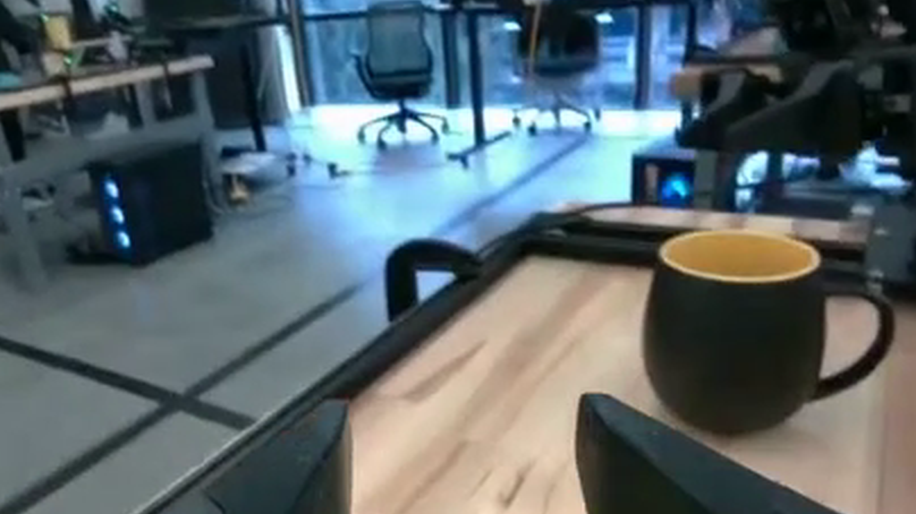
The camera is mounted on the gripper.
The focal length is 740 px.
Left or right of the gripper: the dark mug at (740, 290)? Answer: That's right.
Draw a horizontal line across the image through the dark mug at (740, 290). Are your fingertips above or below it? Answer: The fingertips appear below the dark mug at (740, 290) in the image.
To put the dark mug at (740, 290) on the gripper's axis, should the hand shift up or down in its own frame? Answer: Shift down.
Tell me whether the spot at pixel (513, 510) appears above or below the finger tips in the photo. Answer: The spot at pixel (513, 510) appears below the finger tips in the photo.
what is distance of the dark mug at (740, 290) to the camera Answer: Estimated at 400 mm.
